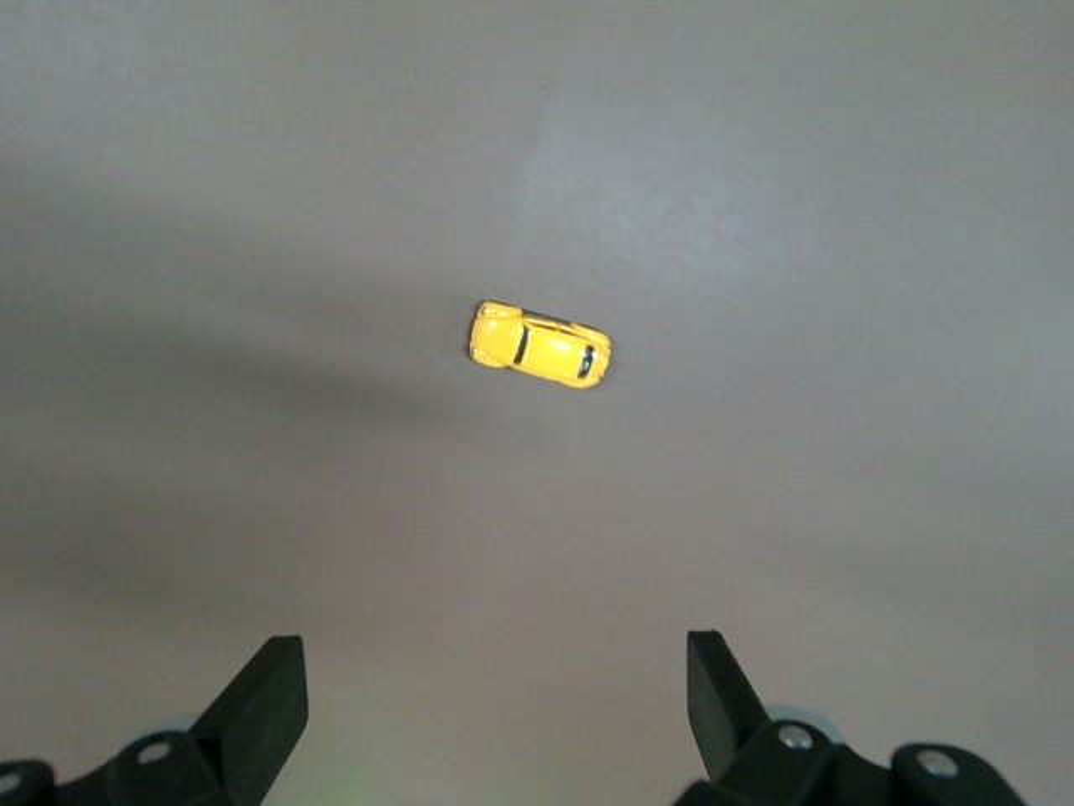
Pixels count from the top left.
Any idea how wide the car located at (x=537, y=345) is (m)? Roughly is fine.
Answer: 0.04 metres
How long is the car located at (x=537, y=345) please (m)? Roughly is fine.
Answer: 0.11 metres
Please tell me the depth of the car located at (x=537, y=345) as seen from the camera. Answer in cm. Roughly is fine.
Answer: 46 centimetres
